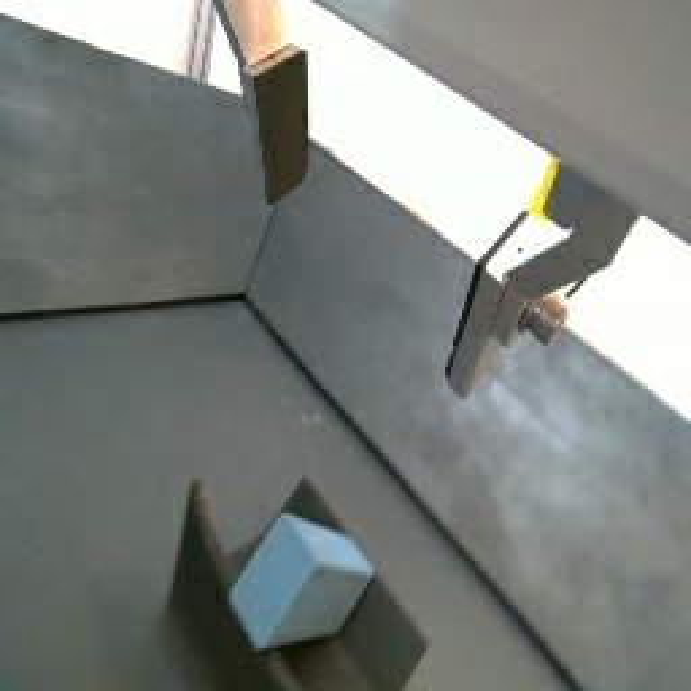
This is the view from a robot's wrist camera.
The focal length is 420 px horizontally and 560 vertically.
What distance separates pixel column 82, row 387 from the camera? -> Roughly 34.5 centimetres
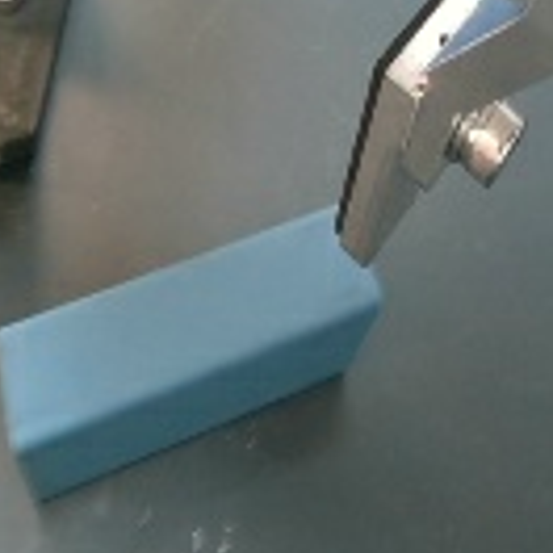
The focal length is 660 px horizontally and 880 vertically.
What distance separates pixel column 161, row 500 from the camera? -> Roughly 19.3 centimetres
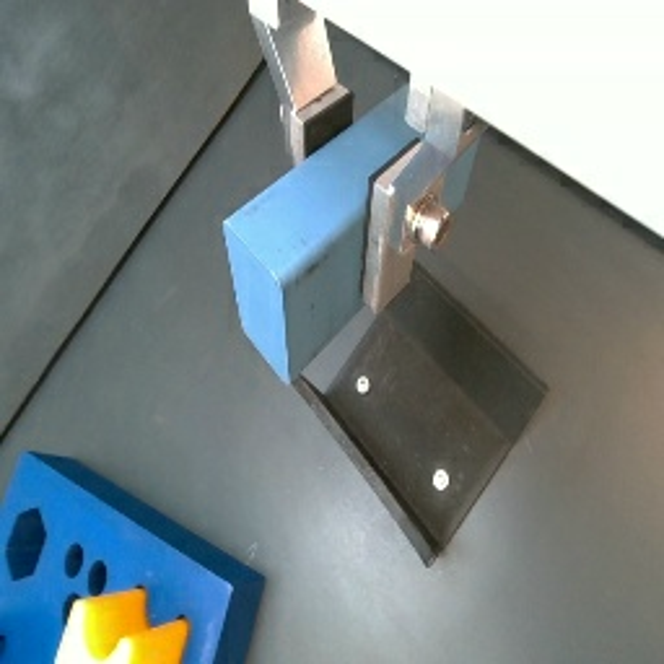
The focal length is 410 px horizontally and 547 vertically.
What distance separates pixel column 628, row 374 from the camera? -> Roughly 26.4 centimetres
